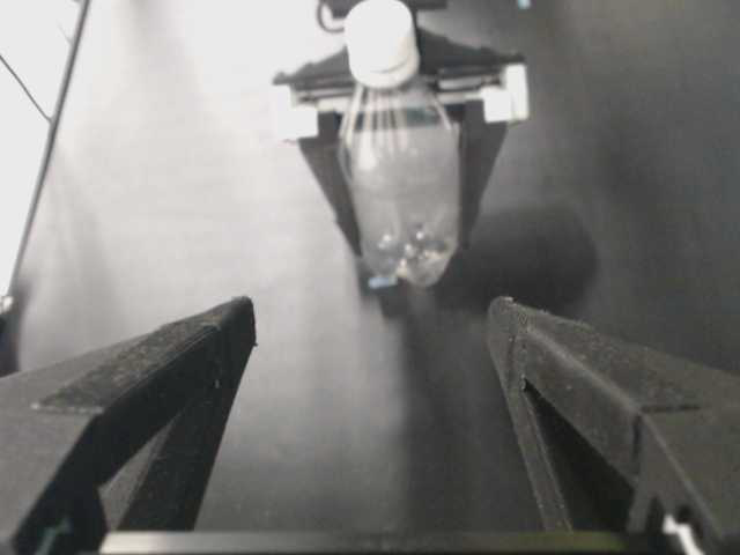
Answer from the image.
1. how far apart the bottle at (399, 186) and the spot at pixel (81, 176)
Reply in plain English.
roughly 317 millimeters
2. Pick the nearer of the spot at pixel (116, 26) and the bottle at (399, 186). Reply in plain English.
Pretty sure it's the bottle at (399, 186).
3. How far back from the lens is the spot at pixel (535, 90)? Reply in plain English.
560 millimeters or so.
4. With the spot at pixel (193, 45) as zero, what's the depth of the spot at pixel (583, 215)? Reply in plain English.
Close to -159 millimeters.
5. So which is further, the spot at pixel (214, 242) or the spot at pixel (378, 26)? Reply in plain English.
Farther: the spot at pixel (214, 242)
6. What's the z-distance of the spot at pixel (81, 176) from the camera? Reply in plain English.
About 605 millimeters from the camera.
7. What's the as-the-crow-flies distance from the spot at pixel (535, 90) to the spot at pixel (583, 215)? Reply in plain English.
Around 118 millimeters, point to point.
